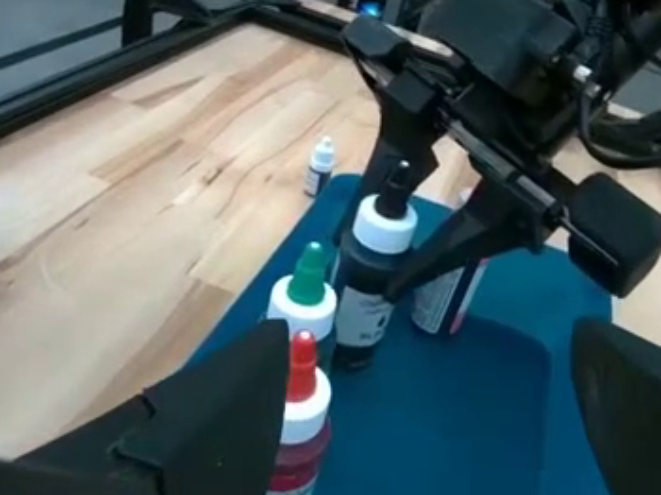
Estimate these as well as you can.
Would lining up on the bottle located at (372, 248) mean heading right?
No.
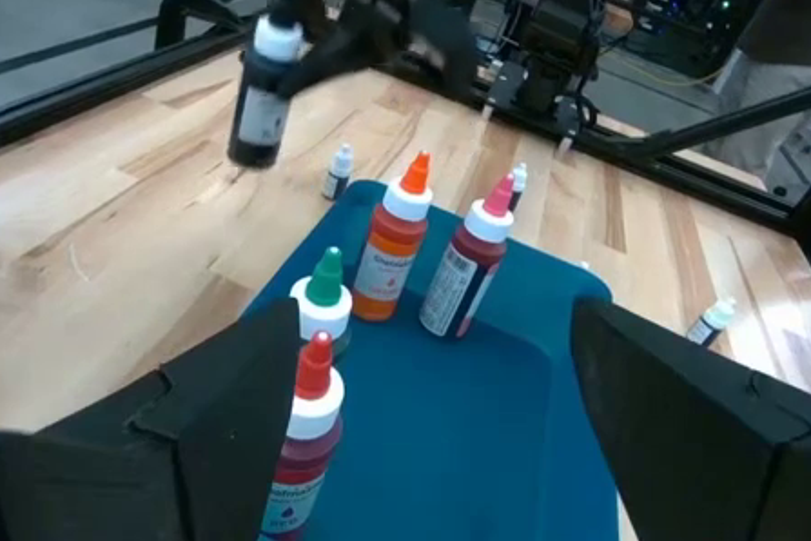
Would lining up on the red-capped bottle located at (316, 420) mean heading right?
No.
